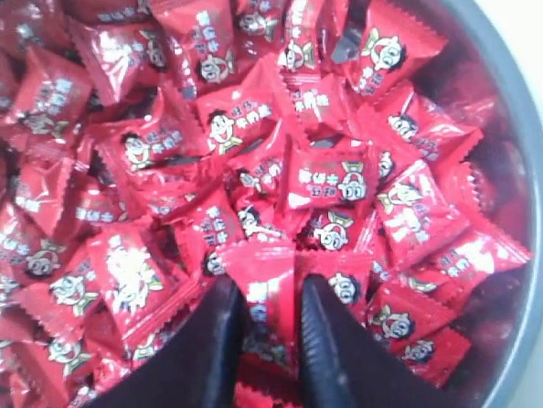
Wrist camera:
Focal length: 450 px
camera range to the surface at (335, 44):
175 mm
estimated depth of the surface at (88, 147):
173 mm
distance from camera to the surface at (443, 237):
161 mm
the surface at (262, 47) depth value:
178 mm
